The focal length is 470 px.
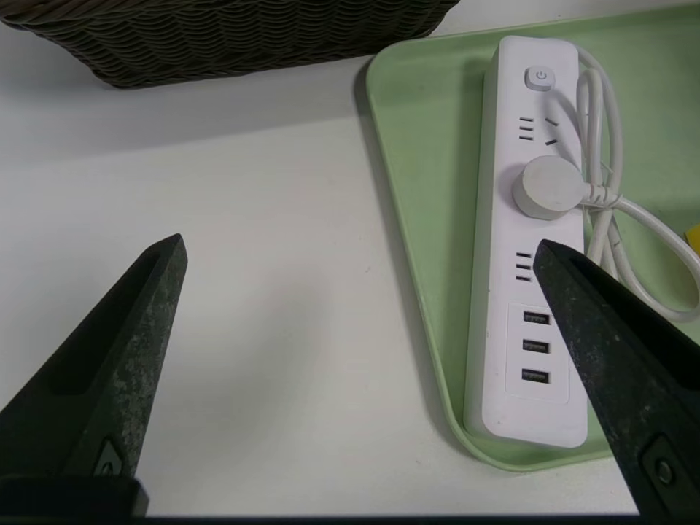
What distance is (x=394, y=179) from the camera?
0.936 feet

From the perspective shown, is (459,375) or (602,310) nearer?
(602,310)

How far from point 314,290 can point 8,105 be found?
249 mm

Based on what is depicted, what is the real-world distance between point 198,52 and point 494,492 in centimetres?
29.5

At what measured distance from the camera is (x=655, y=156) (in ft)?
1.00

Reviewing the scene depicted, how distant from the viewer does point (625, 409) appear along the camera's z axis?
8.9cm

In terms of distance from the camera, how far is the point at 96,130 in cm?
30.0

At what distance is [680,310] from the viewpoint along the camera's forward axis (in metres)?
0.26

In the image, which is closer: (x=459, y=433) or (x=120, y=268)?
(x=459, y=433)

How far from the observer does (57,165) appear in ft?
0.95

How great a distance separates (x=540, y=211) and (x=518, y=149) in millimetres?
45

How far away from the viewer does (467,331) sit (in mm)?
260

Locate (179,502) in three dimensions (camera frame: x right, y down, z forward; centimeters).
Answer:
(-8.4, 11.8, 22.5)

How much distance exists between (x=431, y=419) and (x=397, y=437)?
0.02 meters

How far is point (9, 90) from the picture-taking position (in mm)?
309

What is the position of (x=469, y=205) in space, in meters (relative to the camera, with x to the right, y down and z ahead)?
(0.071, -0.034, 0.288)

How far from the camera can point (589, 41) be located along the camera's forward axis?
1.108 ft

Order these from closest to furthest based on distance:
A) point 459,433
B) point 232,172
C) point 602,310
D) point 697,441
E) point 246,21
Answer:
1. point 697,441
2. point 602,310
3. point 459,433
4. point 246,21
5. point 232,172

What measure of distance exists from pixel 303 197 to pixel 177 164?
8.4cm

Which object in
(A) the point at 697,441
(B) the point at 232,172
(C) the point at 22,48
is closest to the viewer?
(A) the point at 697,441

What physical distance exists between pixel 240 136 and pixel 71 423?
260 millimetres

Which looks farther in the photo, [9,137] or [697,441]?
[9,137]

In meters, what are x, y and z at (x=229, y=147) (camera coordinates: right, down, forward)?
(-0.078, -0.074, 0.299)
